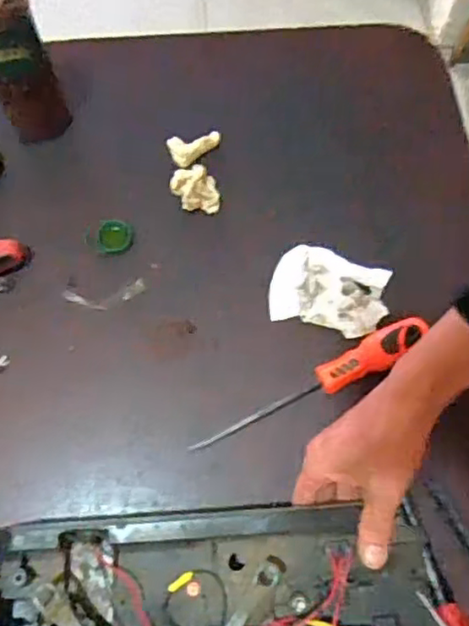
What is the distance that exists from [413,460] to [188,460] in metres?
0.193

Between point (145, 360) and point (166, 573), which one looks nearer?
point (166, 573)

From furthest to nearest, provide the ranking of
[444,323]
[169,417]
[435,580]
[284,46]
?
1. [284,46]
2. [169,417]
3. [435,580]
4. [444,323]

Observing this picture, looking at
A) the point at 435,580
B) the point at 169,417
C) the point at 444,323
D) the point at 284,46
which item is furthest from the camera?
the point at 284,46

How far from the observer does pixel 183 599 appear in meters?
0.481

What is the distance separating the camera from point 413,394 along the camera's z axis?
0.447 meters

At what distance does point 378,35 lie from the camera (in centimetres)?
70.8

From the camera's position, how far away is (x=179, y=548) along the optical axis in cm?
48.4

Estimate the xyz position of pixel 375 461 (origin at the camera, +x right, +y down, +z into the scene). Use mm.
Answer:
(98, 102, 449)

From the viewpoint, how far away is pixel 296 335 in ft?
1.886

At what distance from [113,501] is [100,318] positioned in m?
0.155

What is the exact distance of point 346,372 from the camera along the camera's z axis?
0.547 m

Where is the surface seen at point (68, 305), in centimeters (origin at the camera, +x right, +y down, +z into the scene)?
(-15.0, -0.7, 57.9)

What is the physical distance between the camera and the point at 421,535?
519mm

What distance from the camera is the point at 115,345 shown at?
0.567 metres

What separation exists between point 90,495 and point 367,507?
0.733 ft

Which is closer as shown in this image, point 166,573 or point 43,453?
point 166,573

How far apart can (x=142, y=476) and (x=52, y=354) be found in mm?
133

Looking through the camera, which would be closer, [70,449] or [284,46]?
[70,449]

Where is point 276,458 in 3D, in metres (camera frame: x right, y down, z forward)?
(0.040, 0.135, 0.610)

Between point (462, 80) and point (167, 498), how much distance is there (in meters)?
1.451

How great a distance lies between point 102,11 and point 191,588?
5.000 ft

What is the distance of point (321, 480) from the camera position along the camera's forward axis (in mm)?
480
